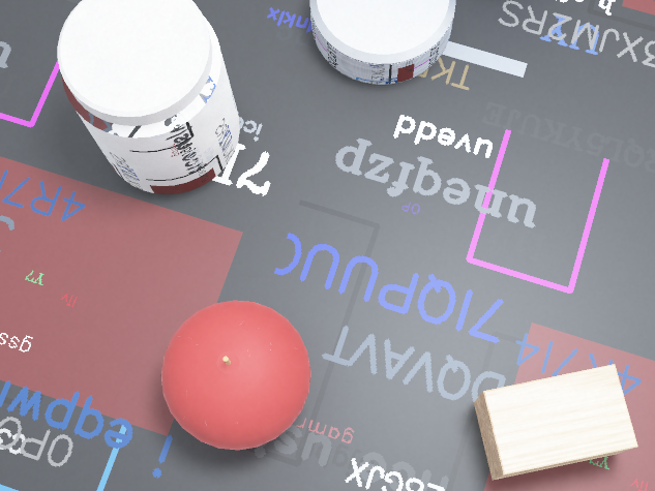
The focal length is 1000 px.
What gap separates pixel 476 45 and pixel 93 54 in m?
0.237

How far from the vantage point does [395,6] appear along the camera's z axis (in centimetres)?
58.0

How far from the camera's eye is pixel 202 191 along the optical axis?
588 millimetres

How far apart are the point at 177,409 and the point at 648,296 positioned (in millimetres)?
268

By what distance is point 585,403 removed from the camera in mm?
502

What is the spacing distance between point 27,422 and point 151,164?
0.519 ft

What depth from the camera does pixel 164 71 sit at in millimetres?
489

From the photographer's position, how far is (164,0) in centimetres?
50.0

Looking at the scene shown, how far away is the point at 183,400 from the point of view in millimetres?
493

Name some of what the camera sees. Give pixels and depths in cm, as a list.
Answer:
- can (382, 13): 57.9 cm
- jar (150, 85): 48.7 cm
- block (554, 422): 50.0 cm

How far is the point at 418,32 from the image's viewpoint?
0.575 meters

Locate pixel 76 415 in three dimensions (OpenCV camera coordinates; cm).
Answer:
(-13.8, 9.3, 55.3)

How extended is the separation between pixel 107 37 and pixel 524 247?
0.838 feet

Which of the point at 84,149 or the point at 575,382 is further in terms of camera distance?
the point at 84,149

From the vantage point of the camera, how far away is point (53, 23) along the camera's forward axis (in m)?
0.623

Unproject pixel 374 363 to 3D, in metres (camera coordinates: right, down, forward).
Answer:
(0.026, 0.065, 0.556)

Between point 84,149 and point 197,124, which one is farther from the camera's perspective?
point 84,149
